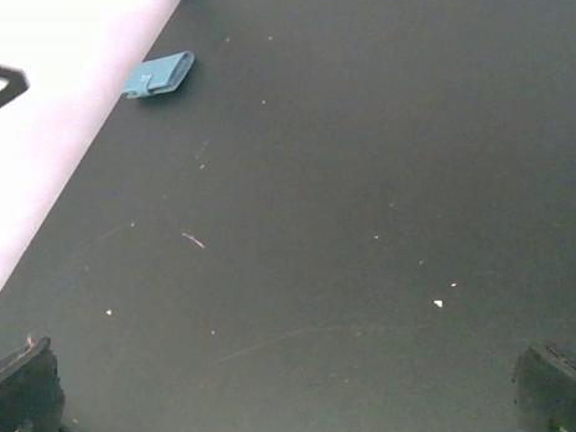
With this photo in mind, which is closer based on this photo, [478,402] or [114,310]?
[478,402]

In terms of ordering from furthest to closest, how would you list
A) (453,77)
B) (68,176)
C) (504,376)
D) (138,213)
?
(68,176)
(138,213)
(453,77)
(504,376)

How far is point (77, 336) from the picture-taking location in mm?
557

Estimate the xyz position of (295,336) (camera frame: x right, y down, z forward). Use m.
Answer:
(0.006, 0.102, 0.416)

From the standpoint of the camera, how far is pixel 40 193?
773 millimetres

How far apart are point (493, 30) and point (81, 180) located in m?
0.586

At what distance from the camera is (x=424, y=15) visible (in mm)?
519

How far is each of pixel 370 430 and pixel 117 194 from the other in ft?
1.506

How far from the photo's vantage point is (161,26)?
2.916 feet

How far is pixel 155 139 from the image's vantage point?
2.197ft

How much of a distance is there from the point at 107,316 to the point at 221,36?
1.412ft

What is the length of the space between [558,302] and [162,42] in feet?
2.318

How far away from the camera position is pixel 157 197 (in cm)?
60.3

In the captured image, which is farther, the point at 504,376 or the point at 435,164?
the point at 435,164

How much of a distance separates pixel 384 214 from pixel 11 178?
0.600 m

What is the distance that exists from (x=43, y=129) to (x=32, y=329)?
0.329 metres

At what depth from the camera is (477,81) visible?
0.445m

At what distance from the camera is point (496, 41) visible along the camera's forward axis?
0.455 meters

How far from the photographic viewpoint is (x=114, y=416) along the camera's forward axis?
473 mm

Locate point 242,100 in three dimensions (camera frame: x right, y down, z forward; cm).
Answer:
(-5.8, -14.6, 60.9)

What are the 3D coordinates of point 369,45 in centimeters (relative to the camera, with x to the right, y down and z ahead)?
(9.1, -19.2, 54.0)

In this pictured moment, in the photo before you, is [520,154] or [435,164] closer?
[520,154]

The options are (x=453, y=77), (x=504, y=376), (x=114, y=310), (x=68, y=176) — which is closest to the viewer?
(x=504, y=376)
